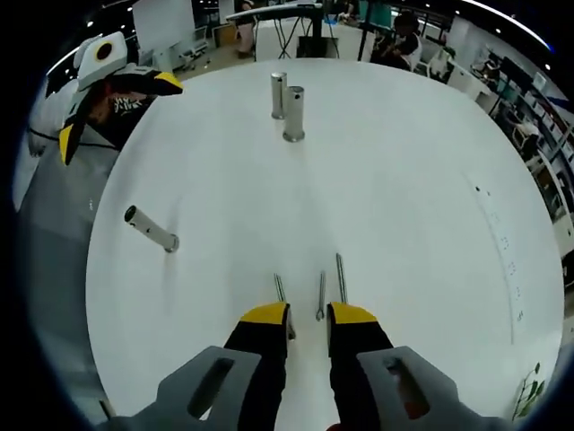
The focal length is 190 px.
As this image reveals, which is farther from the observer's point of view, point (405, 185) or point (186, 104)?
point (186, 104)

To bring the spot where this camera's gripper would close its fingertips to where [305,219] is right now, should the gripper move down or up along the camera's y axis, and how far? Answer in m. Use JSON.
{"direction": "up", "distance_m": 0.062}

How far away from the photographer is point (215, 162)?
195 millimetres

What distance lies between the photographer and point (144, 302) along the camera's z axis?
12.4 cm

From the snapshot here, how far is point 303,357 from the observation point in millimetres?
114

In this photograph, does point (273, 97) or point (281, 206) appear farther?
point (273, 97)

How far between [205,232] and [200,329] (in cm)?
8.6

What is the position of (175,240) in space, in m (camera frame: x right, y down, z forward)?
(-0.113, 0.019, 0.147)

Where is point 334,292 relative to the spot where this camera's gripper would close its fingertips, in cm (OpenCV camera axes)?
(2.4, -0.6, 1.2)

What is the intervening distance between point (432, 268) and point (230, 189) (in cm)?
21.1

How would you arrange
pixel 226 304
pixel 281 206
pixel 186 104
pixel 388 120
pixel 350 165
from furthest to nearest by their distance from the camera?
pixel 186 104
pixel 388 120
pixel 350 165
pixel 281 206
pixel 226 304

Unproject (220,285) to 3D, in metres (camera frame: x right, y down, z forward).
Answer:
(-0.063, 0.053, 0.137)

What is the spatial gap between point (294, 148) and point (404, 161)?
0.442 ft

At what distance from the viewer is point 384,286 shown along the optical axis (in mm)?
138

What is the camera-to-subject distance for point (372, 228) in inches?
6.35

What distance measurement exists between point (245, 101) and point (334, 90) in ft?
0.51

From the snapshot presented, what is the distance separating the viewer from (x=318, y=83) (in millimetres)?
292

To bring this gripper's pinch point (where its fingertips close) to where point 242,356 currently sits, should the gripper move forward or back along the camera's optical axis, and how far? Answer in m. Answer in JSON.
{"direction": "back", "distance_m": 0.069}

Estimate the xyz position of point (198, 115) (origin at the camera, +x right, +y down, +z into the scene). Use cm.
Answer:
(-16.4, -17.1, 24.5)

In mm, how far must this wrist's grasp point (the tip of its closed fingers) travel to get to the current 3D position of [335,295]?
27

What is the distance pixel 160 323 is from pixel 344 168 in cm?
23.9

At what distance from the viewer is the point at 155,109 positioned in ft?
0.92

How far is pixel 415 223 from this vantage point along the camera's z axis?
0.539ft

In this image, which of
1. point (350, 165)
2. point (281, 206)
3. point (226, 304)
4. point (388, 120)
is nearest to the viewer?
point (226, 304)

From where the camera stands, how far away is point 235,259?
14.8 cm

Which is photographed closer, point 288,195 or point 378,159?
point 288,195

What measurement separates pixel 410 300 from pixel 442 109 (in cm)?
44.6
